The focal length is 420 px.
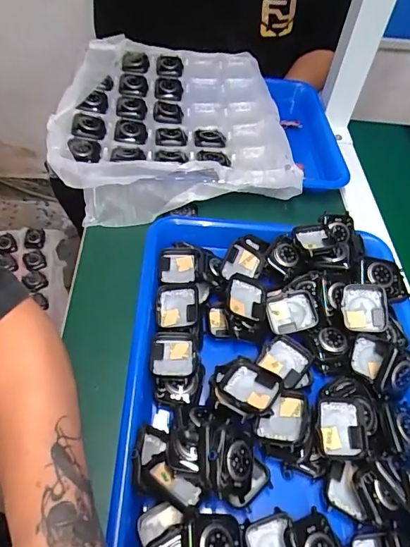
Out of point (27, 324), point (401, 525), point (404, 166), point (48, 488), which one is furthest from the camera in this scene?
point (404, 166)

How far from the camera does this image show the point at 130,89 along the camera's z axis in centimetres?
57.3

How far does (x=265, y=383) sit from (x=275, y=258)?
0.126m

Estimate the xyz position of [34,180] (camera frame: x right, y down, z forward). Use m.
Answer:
(-0.566, -0.308, 1.411)

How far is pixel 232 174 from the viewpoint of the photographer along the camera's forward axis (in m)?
0.457

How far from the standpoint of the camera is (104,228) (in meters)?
0.456

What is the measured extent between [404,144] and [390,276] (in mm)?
420

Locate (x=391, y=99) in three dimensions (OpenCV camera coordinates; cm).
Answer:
(56.1, -52.5, 127.6)

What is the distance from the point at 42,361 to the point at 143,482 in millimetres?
106

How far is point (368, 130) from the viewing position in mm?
669

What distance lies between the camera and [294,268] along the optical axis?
40.2 centimetres

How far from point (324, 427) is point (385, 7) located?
0.468m

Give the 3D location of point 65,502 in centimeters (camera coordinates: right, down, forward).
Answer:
(-7.3, 11.9, 22.1)

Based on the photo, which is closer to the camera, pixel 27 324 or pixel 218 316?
pixel 27 324

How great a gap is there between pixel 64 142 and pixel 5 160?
3.421 feet

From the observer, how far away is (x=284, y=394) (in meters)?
0.327

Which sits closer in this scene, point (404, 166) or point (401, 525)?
point (401, 525)

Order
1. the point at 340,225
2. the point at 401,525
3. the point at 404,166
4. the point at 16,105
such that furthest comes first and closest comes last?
the point at 16,105
the point at 404,166
the point at 340,225
the point at 401,525

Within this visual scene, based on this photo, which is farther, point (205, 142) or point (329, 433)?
point (205, 142)

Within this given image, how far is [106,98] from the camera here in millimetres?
555

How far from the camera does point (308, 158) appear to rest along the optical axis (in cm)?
69.2

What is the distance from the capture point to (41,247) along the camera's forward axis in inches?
32.61
